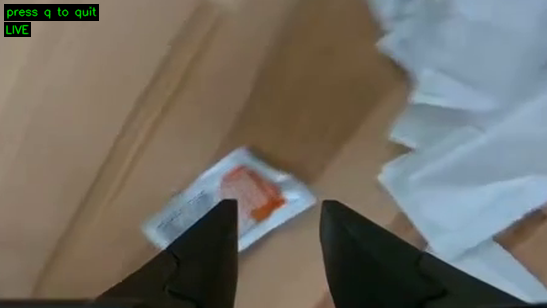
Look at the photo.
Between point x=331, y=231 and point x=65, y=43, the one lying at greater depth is point x=65, y=43.
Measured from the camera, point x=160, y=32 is 12.9 cm away.
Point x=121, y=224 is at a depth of 15.1 cm.
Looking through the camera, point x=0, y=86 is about 13.4 cm away.
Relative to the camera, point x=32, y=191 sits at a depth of 14.6 cm.
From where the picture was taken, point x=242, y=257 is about 15.5 cm away.
